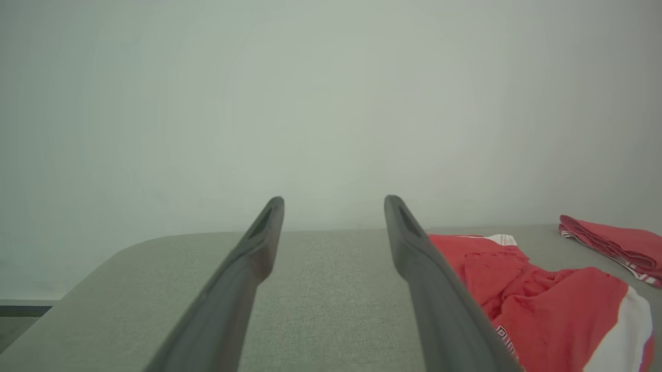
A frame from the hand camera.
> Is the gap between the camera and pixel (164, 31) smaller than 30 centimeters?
no
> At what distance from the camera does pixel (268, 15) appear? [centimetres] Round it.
49 centimeters
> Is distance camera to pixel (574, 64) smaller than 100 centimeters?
yes
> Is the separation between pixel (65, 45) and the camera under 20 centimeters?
no
